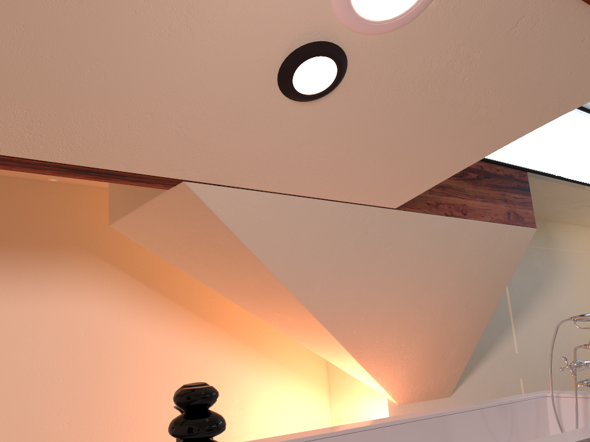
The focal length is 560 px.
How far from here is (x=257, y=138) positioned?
1997 mm

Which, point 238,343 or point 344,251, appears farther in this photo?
point 238,343

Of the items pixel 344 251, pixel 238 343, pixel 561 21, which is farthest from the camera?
pixel 238 343

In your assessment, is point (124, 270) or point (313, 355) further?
point (313, 355)

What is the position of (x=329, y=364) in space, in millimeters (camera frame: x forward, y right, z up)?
(3862, 240, -998)

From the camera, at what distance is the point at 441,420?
2243 mm

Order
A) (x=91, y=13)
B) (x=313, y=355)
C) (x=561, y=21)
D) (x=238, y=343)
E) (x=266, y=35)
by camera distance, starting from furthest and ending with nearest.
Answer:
(x=313, y=355) → (x=238, y=343) → (x=561, y=21) → (x=266, y=35) → (x=91, y=13)

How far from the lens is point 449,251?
302cm

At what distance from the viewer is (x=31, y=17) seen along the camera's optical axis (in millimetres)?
1421

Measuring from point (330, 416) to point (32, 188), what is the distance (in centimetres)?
239

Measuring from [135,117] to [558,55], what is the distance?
5.28 ft

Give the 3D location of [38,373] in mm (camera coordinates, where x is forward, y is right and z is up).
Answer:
(2789, -1297, -769)

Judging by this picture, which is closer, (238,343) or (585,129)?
(238,343)

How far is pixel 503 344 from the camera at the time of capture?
4.23m

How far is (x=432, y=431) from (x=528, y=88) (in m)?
1.43

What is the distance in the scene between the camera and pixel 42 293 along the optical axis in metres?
2.89

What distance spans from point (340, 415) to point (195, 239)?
196cm

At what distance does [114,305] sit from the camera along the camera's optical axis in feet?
10.2

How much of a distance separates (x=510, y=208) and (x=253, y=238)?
1.70m

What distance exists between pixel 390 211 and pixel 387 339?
32.6 inches

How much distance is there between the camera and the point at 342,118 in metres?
2.08

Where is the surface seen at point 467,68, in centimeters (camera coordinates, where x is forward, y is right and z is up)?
(211, 63, 56)

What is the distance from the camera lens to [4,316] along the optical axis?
108 inches
